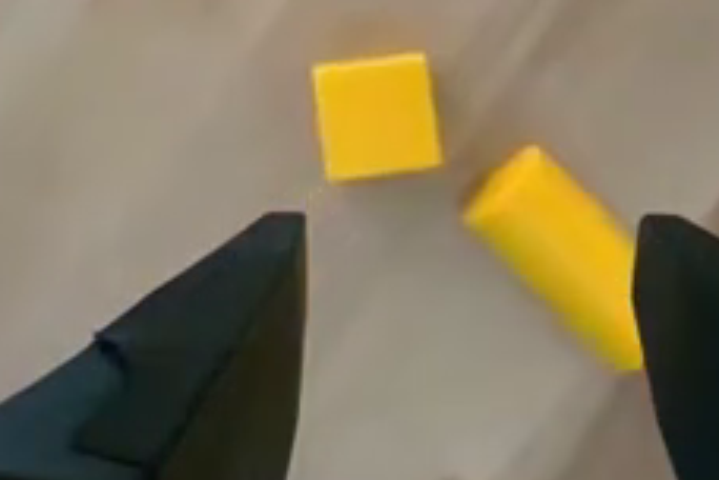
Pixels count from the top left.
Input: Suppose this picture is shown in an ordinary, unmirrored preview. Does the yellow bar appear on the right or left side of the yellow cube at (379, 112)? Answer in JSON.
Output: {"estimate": "right"}
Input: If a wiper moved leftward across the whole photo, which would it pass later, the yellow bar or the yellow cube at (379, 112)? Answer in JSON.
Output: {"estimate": "the yellow cube"}
